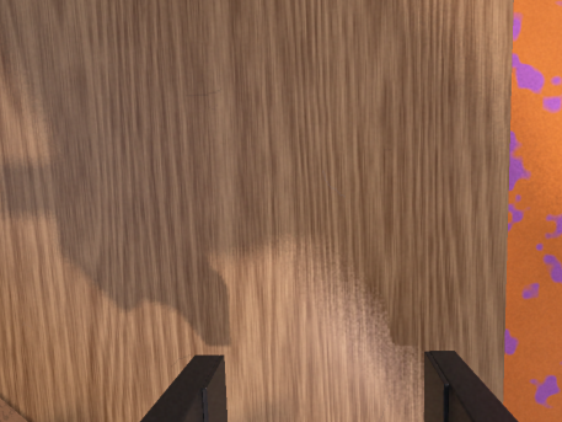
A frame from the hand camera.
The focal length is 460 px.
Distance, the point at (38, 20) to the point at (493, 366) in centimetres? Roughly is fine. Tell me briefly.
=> Just about 17 cm.
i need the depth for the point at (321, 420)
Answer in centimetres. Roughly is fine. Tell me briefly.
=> Close to 14 cm.
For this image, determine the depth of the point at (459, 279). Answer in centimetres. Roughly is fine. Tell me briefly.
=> Its depth is about 13 cm.
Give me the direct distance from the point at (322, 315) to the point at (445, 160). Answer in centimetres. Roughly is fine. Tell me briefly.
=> About 6 cm, straight-line.
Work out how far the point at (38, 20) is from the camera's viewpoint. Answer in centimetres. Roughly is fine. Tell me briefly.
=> About 14 cm.
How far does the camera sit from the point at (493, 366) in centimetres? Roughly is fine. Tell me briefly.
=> Maybe 13 cm.
